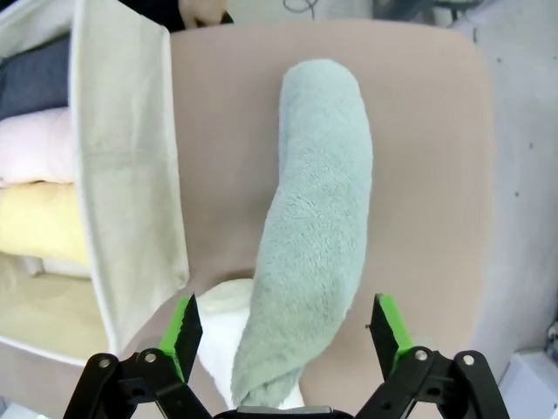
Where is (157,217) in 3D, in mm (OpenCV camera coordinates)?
(-103, 0, 254)

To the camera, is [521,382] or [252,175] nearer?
[252,175]

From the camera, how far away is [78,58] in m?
0.143

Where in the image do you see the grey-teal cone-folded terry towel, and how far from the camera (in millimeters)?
(317,219), 157 millimeters

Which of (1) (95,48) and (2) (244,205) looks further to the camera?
(2) (244,205)

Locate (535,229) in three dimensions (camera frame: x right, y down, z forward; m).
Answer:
(1.236, 0.056, 1.169)

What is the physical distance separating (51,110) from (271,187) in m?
0.224

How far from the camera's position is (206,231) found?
0.311 meters

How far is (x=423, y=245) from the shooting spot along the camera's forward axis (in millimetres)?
304

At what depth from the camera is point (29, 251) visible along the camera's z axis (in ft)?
0.835

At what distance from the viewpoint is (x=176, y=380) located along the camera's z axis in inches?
3.33

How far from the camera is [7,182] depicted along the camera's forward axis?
0.790ft

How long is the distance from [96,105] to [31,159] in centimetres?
12.7

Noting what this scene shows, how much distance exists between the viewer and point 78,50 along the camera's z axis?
0.465ft

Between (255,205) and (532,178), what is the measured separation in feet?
4.769

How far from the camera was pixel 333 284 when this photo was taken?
141 mm

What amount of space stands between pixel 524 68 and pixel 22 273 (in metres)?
1.773

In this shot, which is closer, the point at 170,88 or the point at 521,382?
the point at 170,88
